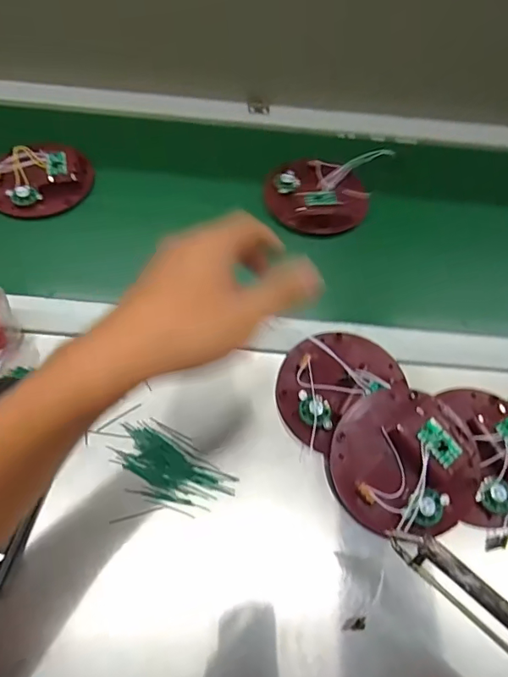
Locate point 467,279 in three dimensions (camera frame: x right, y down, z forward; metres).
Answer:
(0.450, -0.124, 1.005)

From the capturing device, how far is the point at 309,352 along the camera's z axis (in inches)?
18.19

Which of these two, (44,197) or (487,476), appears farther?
(44,197)

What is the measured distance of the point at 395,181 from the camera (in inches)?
40.36

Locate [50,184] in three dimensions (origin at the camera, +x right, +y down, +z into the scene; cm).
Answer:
(-23.3, -17.6, 54.7)

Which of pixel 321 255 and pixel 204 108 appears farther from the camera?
pixel 321 255

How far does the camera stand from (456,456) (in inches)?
15.30

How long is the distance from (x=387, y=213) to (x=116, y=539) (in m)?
0.857

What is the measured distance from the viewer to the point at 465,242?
3.208 feet

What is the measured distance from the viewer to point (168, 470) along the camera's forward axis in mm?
412

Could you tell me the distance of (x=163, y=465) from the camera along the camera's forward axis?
1.359 ft

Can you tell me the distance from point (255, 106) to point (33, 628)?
690mm

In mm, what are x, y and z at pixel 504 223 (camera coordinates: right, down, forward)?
(466, -214, 891)

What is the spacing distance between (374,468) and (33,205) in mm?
462

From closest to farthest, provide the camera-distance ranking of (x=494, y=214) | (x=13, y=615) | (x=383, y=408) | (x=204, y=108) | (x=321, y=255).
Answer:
(x=383, y=408), (x=13, y=615), (x=204, y=108), (x=494, y=214), (x=321, y=255)

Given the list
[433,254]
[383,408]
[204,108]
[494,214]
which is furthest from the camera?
[433,254]

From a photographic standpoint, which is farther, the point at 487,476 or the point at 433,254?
the point at 433,254

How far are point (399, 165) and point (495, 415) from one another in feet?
2.358

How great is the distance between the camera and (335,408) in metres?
0.435

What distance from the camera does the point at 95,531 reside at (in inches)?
22.67

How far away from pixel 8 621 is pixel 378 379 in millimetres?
457

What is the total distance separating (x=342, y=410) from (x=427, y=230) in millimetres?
728

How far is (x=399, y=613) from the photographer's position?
53.6 cm
